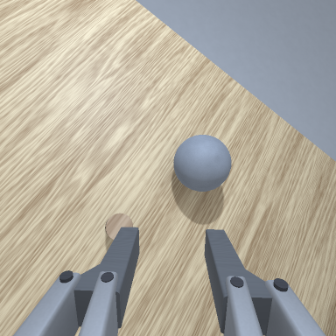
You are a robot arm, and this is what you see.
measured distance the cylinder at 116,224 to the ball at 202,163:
11 cm
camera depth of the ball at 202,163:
22 cm
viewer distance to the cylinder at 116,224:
22 cm
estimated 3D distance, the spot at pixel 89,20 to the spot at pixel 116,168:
21 cm
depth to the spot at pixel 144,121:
29 cm
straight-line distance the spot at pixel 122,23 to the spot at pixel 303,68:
183 cm
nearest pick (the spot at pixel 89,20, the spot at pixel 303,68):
the spot at pixel 89,20
